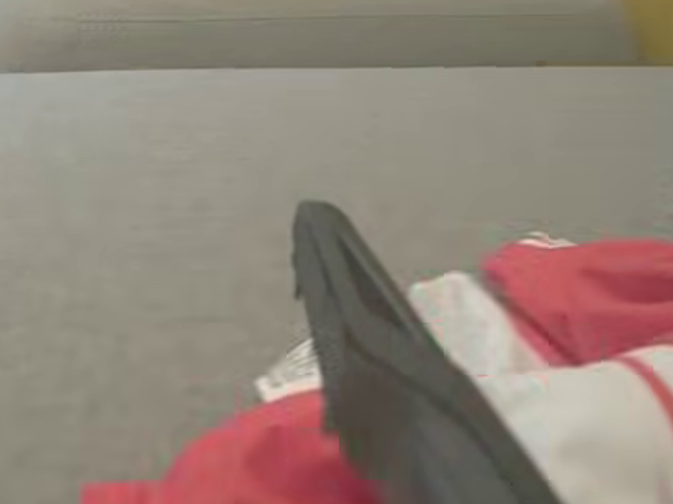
what is distance of the point at (382, 421) to the camera
Roughly is fine. 86 millimeters
what is distance of the point at (81, 239) to the camera
Roughly is fine. 295 millimeters
what is distance of the point at (226, 144) to the camera
Roughly is fine. 365 millimeters
what is distance of the point at (252, 421) to the camera
Roughly is fine. 202 millimeters
what is distance of the point at (544, 182) to the camera
Roughly is fine. 380 millimeters
what is distance of the point at (295, 110) to the camera
Roughly is fine. 403 millimeters
